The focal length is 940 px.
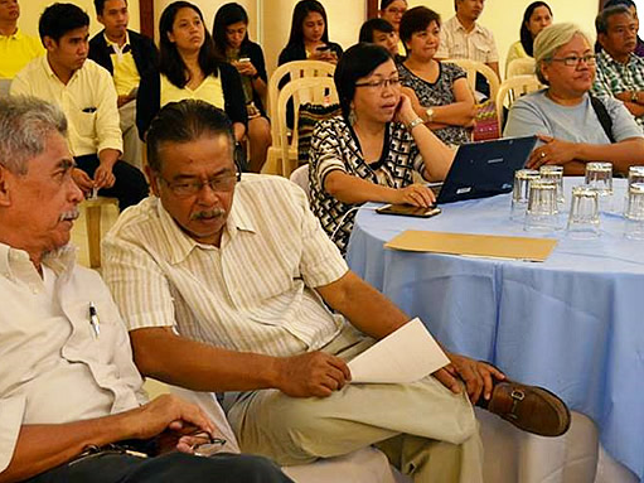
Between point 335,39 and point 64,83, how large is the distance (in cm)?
418

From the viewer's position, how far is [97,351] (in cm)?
173

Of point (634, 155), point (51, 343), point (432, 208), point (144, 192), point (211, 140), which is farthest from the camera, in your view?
point (144, 192)

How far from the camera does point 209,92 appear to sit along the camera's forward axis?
4932 mm

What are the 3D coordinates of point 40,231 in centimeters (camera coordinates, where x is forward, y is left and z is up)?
(170, 51, 2)

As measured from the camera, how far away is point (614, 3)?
5.42 metres

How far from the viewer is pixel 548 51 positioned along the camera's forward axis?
3452 millimetres

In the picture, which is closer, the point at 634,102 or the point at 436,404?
the point at 436,404

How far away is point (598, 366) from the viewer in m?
2.07

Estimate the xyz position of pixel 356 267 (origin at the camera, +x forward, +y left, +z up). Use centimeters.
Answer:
(260, -9, -7)

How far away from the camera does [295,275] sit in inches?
86.0

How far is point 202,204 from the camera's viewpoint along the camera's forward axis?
6.50 feet

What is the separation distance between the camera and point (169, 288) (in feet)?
6.61

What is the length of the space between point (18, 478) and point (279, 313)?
0.79m

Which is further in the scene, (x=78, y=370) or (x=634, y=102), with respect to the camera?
(x=634, y=102)

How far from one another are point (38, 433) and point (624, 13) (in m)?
3.81

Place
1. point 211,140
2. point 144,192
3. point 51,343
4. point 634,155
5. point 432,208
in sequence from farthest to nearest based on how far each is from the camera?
point 144,192, point 634,155, point 432,208, point 211,140, point 51,343

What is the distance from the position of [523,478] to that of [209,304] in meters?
0.80

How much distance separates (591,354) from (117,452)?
107cm

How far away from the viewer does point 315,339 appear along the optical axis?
6.98ft

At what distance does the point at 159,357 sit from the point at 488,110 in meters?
2.90

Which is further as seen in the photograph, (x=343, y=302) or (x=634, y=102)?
(x=634, y=102)

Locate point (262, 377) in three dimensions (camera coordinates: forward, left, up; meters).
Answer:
(1.88, 0.12, -0.27)
